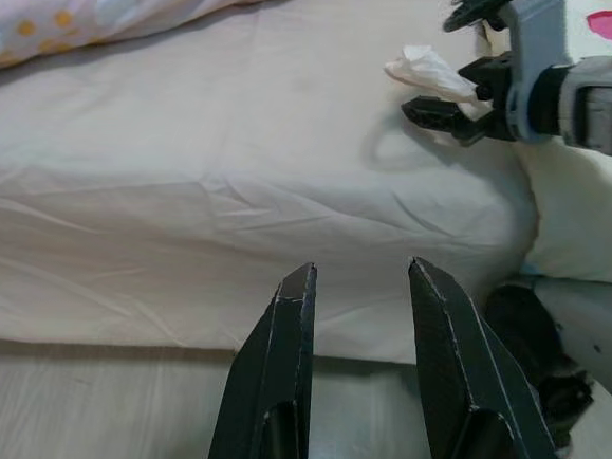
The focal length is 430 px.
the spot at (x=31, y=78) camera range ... 344 mm
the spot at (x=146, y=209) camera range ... 328 mm
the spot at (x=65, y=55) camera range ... 363 mm
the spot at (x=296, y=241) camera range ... 346 mm
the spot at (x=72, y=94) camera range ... 342 mm
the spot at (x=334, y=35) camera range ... 415 mm
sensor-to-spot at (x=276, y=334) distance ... 80 mm
